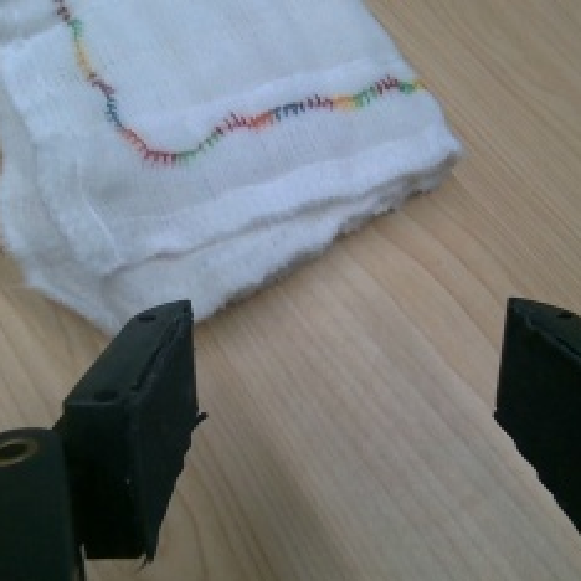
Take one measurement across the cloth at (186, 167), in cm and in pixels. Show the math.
Physical span ~ 14.3 cm
Opposite edges: (1, 167), (450, 167)
Apparent span = 450 - 1 = 449 px
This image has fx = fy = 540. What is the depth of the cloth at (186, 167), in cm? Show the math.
Depth = focal length * physical span / apparent span = 540 * 14.3 / 449 = 17.2 cm
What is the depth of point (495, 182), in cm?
21.3
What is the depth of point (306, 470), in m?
0.148
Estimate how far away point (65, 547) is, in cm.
4.9
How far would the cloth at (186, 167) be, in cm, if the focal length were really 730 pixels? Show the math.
Depth = focal length * physical span / apparent span = 730 * 14.3 / 449 = 23.2 cm
